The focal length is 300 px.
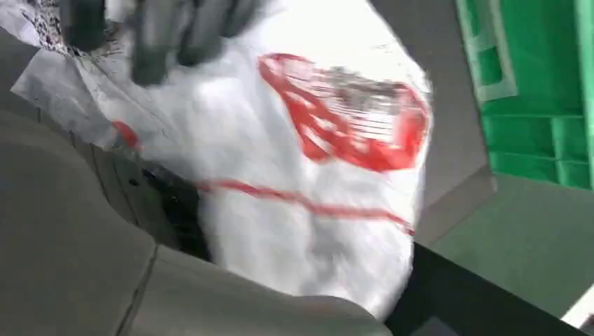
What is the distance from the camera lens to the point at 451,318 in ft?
0.696

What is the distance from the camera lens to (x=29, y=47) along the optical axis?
15.5 cm

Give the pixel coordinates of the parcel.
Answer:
[315,176]

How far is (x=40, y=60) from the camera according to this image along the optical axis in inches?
6.24

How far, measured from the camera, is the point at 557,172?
0.924 ft

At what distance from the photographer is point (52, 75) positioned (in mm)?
162

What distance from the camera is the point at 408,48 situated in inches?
9.97

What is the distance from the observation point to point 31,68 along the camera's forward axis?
0.517 feet
